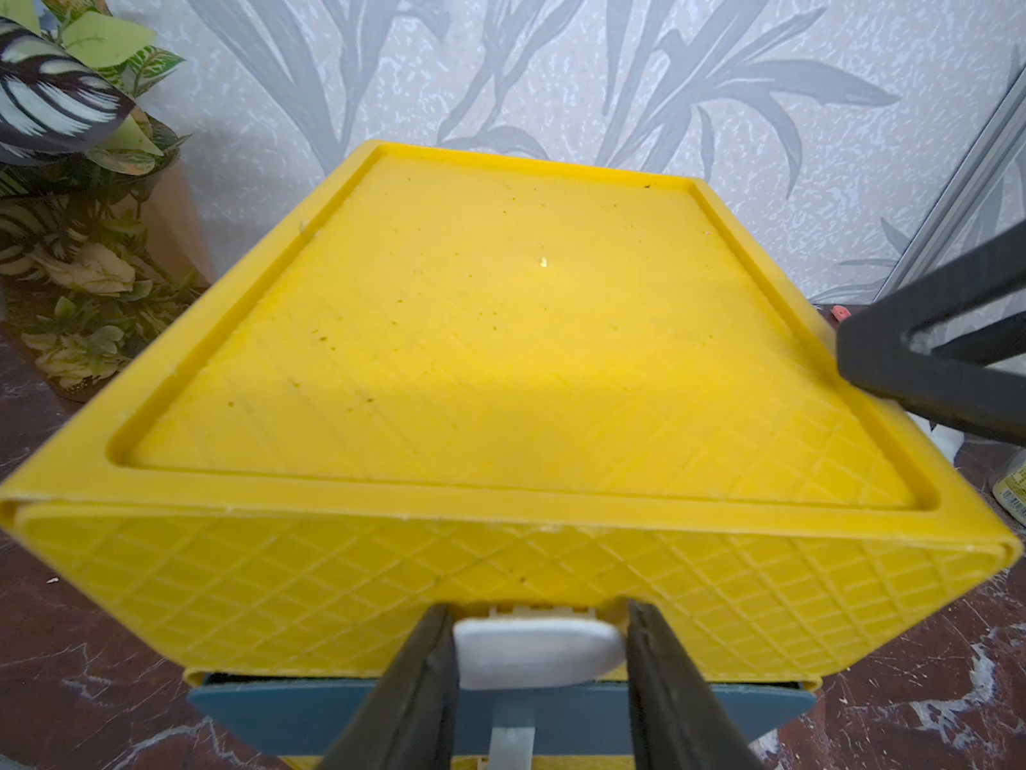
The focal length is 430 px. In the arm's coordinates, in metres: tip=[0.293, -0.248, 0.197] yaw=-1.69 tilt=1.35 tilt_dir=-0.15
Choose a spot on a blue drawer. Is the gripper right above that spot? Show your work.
Blue drawer: pixel (260, 706)
Going straight down, the gripper lands at: (541, 627)
Offset right in the picture ≈ -0.071 m
Offset up in the picture ≈ -0.002 m
Picture right, in the arm's axes = (cos(yaw), sin(yaw)) = (cos(-1.69), sin(-1.69)) = (-0.119, -0.993)
Picture up, in the arm's axes = (-sin(yaw), cos(yaw)) = (0.993, -0.119)
Move = offset right × picture right + offset up × picture up = -0.071 × (-0.119, -0.993) + (-0.002) × (0.993, -0.119) = (0.006, 0.071) m
New position = tip + move = (0.293, -0.248) + (0.006, 0.071) = (0.299, -0.177) m
Distance to move = √(0.006² + 0.071²) = 0.071 m
Lined up (within 0.02 m)? 0.071 ≥ 0.02, so no
